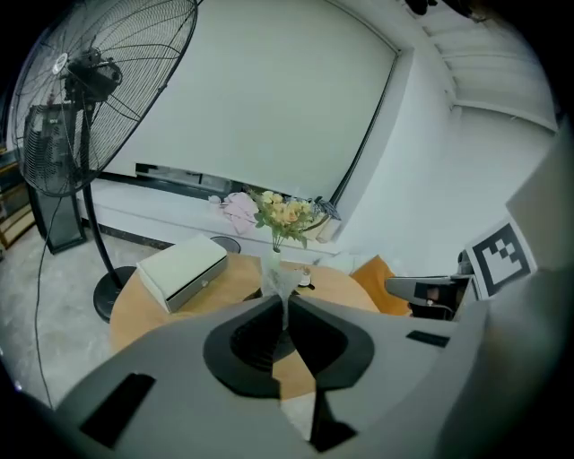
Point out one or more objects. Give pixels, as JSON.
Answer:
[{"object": "tea bag", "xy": [275, 277]}]

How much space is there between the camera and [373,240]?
1.190 metres

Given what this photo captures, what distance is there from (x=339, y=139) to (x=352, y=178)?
0.337 meters

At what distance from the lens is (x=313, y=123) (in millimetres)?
759

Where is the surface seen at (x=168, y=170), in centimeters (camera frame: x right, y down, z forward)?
(-92.6, -48.8, 82.6)

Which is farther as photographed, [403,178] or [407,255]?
[407,255]

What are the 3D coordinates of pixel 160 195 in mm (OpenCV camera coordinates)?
(-855, -250, 728)

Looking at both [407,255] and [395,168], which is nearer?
[395,168]

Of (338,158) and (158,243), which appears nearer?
(158,243)

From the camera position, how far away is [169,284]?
0.243 metres

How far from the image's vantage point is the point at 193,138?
62.7 centimetres

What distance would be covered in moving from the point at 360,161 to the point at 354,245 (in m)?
0.728

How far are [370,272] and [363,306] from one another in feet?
1.411

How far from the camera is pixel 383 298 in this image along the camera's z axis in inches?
28.25

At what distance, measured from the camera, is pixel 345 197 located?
1.070m

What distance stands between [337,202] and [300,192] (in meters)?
0.377

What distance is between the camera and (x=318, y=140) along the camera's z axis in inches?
32.86

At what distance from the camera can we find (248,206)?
91.0 centimetres
